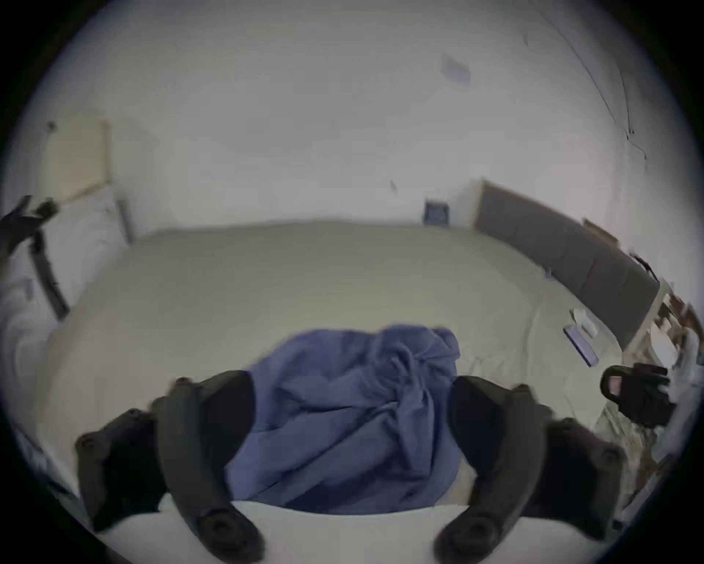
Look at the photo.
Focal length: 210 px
farther of the spot at x=510, y=180 and the spot at x=452, y=322: The spot at x=510, y=180.
farther of the spot at x=374, y=305 and the spot at x=351, y=191: The spot at x=351, y=191.
farther of the spot at x=316, y=250 and the spot at x=194, y=328: The spot at x=316, y=250.
the spot at x=212, y=125 observed depth: 650 millimeters.
